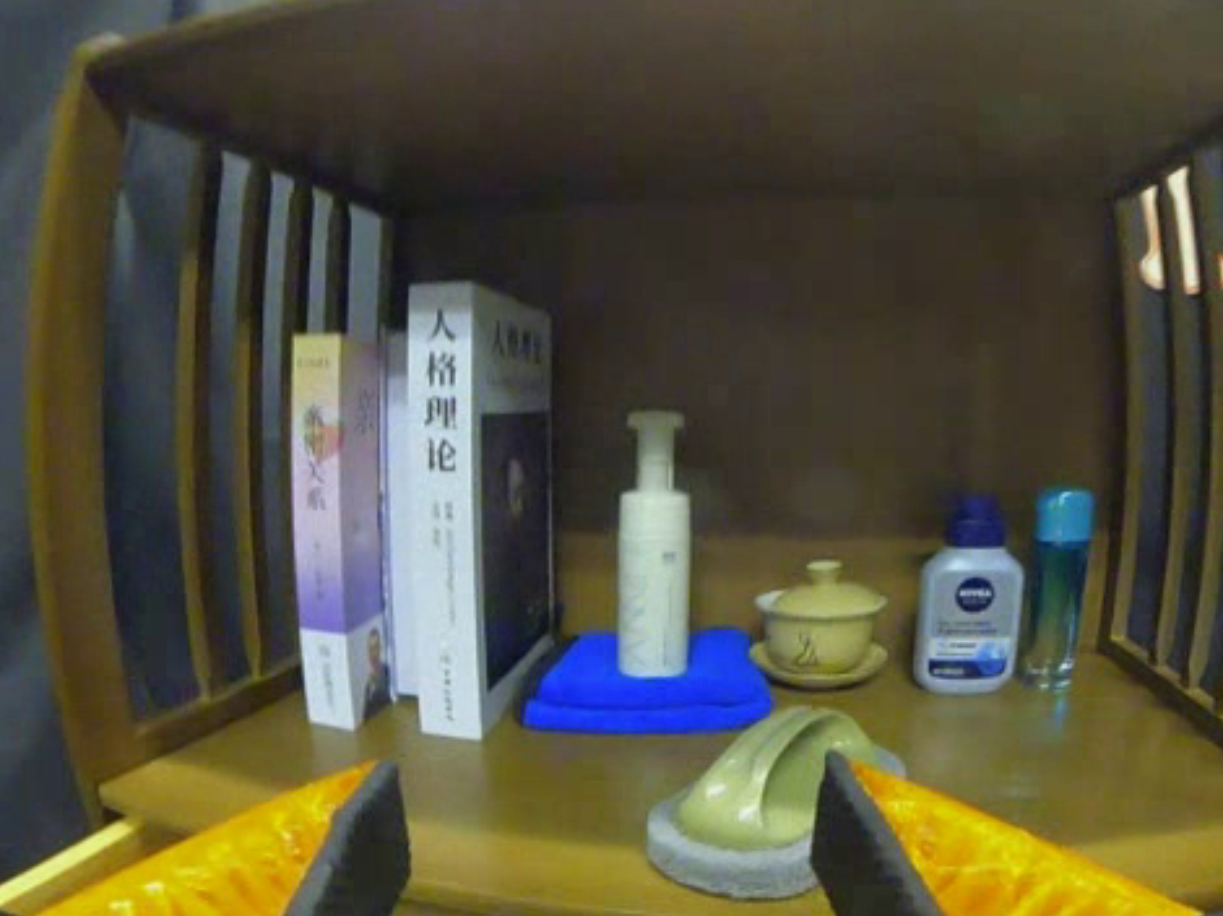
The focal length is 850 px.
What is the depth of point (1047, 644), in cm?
46.7
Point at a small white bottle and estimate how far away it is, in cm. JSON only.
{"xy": [657, 526], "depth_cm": 49.2}
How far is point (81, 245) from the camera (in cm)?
30.5
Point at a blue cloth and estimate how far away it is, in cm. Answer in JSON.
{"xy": [714, 696], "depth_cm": 43.8}
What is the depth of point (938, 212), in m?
0.561
